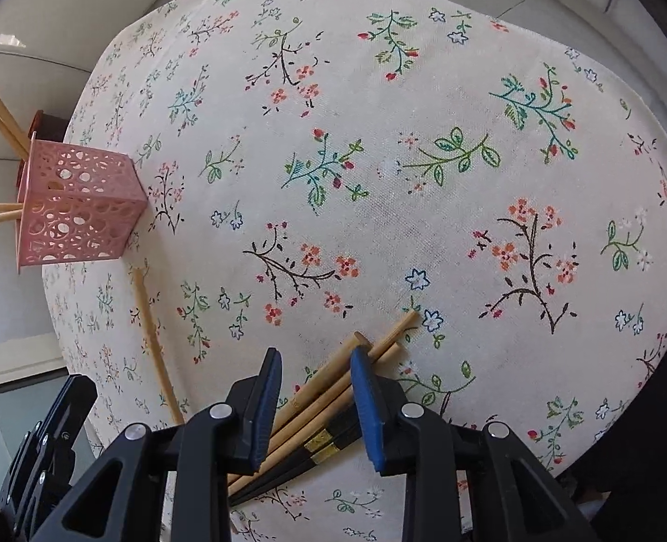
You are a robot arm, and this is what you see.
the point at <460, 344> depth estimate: 11.0cm
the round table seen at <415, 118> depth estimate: 11.1cm
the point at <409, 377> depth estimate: 11.8cm
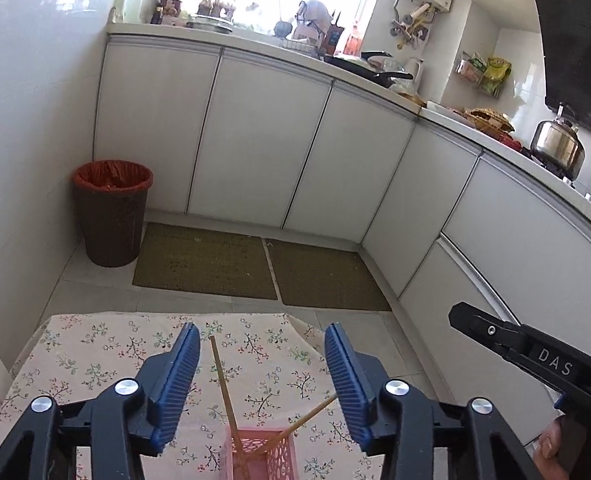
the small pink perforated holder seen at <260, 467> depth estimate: 31.0cm
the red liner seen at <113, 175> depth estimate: 85.7cm
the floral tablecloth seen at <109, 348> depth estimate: 37.6cm
